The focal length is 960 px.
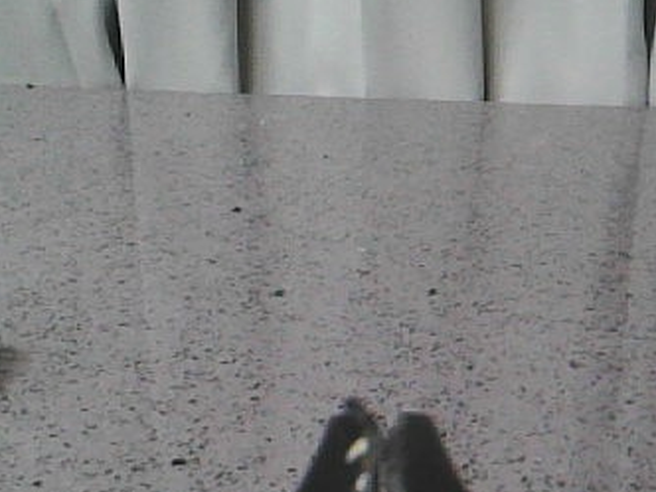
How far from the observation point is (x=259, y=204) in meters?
0.469

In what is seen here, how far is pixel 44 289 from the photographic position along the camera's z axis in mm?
389

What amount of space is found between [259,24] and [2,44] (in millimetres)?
170

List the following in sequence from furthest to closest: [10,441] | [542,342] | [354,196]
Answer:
[354,196] > [542,342] > [10,441]

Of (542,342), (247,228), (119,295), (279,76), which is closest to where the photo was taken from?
(542,342)

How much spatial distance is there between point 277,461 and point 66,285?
148mm

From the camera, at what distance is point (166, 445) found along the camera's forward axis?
0.292 m

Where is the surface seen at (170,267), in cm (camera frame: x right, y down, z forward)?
(-6.5, 0.9, 40.5)

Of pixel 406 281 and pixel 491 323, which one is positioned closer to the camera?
pixel 491 323

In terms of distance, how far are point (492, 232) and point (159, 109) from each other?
10.56 inches

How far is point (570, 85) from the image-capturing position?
0.621m

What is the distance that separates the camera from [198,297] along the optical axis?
1.248 ft

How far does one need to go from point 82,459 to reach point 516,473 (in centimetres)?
12.5

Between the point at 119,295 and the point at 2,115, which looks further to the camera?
the point at 2,115

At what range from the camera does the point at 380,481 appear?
3.90 inches

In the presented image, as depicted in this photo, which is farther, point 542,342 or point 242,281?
point 242,281

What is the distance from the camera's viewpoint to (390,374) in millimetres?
325

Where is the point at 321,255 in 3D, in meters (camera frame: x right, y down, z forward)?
(-0.003, 0.004, 0.413)

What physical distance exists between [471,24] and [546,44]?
1.97 inches

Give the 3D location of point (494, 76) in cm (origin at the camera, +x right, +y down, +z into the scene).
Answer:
(11.1, -11.3, 63.2)

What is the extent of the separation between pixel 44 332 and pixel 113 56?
33.9cm

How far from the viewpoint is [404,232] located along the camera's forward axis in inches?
17.11

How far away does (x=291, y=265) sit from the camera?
405 mm
